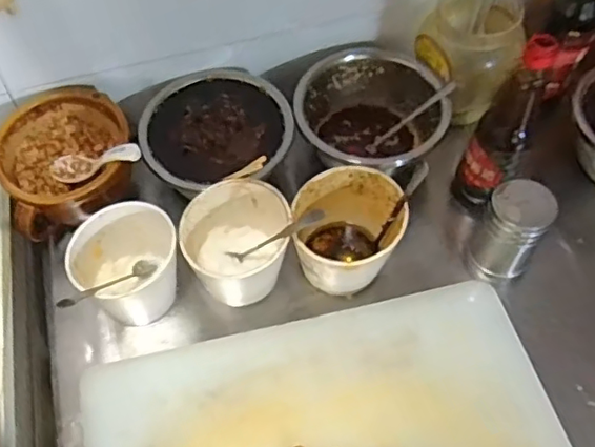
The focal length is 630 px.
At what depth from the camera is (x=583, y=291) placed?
0.694 m

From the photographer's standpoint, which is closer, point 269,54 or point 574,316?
point 574,316

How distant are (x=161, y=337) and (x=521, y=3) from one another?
53.5 centimetres

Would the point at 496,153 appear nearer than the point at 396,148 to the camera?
Yes

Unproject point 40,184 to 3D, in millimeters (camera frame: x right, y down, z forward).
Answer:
(-293, -45, 696)

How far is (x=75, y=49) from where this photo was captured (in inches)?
28.08

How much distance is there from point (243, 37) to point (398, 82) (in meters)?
0.200

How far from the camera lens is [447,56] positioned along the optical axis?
0.744 metres

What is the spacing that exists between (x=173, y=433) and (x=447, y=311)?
29.7 cm

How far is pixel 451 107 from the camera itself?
2.463ft

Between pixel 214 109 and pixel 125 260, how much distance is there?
199mm

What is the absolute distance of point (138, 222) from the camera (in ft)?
2.316

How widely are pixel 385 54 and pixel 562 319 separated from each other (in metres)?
0.351

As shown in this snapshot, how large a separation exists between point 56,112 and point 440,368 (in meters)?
0.515

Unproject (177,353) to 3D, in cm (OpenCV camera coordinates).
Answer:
(-12.2, 13.2, 62.1)

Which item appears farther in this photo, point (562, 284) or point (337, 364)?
point (562, 284)

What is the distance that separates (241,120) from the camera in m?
0.727

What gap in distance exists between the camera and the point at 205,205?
0.658 meters

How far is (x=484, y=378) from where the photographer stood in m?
0.618

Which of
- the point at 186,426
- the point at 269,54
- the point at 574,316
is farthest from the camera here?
the point at 269,54

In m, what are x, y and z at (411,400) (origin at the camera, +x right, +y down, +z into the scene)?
(0.111, 0.174, 0.618)

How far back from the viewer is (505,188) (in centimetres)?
65.6

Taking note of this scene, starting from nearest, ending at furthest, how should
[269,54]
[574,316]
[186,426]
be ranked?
[186,426], [574,316], [269,54]
